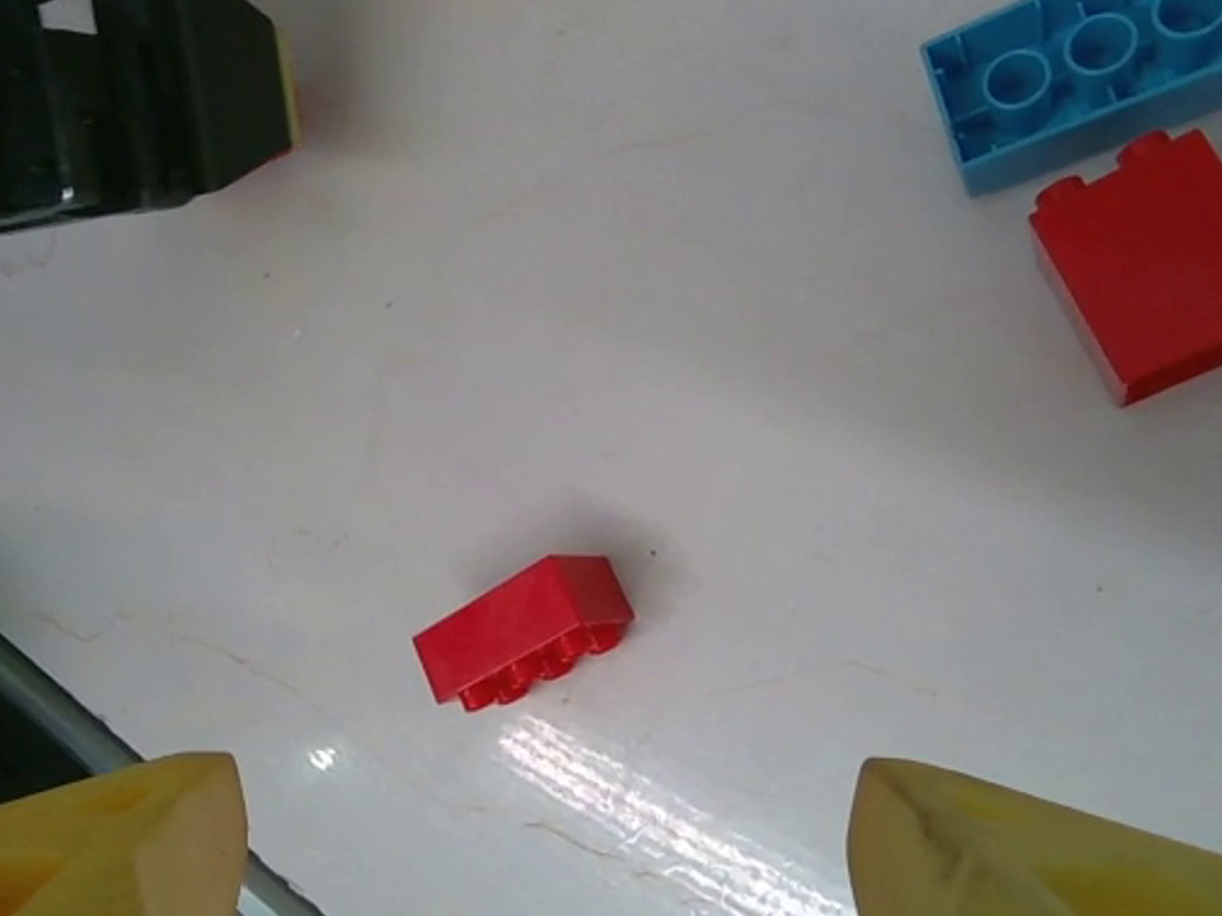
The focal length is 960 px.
Which way, left or right, should the long blue brick at [1116, 44] be dragged across the image to reach the smaller red brick at [523, 630]?
Answer: left
In the wrist camera image, which vertical direction is the long blue brick at [1116, 44] from the smaller red brick at [523, 630]? Reply with down or up.
Answer: up
Is the smaller red brick at [523, 630] slimmer than 5 centimetres? Answer yes or no.
Answer: yes
